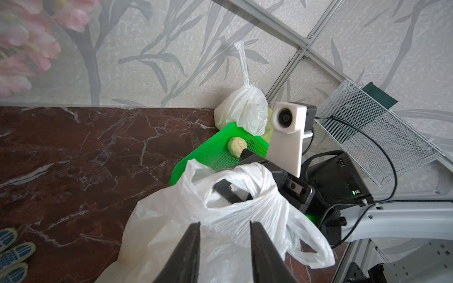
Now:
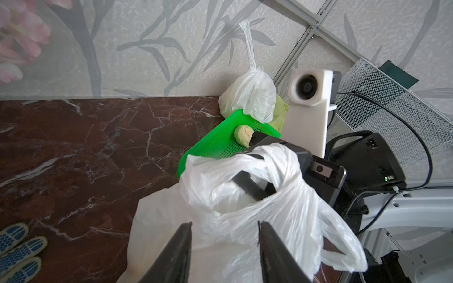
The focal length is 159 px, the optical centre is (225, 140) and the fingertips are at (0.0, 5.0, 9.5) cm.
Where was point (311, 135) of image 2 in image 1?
[288, 156]
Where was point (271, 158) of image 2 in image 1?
[249, 175]
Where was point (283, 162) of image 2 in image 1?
[259, 179]
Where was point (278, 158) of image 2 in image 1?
[254, 176]
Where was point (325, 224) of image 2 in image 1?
[298, 227]
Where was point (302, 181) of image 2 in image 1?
[277, 192]
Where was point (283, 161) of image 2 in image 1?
[260, 178]
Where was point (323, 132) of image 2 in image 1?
[298, 155]
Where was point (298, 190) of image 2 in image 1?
[273, 198]
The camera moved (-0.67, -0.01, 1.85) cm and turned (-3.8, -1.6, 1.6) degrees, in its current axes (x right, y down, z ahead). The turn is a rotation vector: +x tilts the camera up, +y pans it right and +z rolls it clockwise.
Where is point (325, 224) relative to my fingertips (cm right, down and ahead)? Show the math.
Match in image 1: (298, 227)
Lens distortion: small
With the camera's turn undone = (298, 227) rotated by (3.8, 1.6, -1.6) degrees = (303, 213)
Shift in x = 303 - 325 = -22 px
Pixels from centre = 303 - 225 = 78 px
Depth = (focal length * move right - pixels from centre * move ahead) / shift = (159 * (-0.67) - 78 * 1.85) / (-22) = (-106.53 - 144.3) / (-22) = -250.83 / (-22) = 11.4 cm
Right of the camera ≈ 7.2 cm
Down from the camera ≈ 5.6 cm
From the fingertips = (right, down, depth) - fingertips = (7.2, 5.6, 11.4) - (0.0, 5.0, 9.5) = (7.2, 0.6, 1.9) cm
Is that point where the fingertips would close? no
